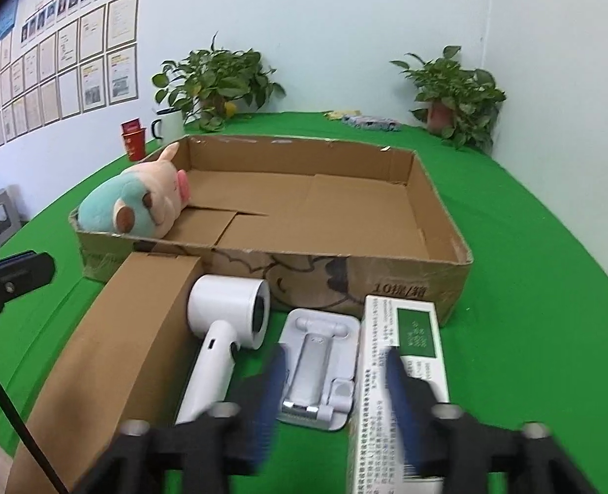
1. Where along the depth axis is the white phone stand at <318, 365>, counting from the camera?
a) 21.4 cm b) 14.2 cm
a
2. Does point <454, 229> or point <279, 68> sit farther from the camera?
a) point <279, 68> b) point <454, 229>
a
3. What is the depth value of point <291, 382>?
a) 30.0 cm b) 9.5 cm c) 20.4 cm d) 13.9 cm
c
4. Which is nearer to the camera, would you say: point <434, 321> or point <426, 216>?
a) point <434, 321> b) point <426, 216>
a
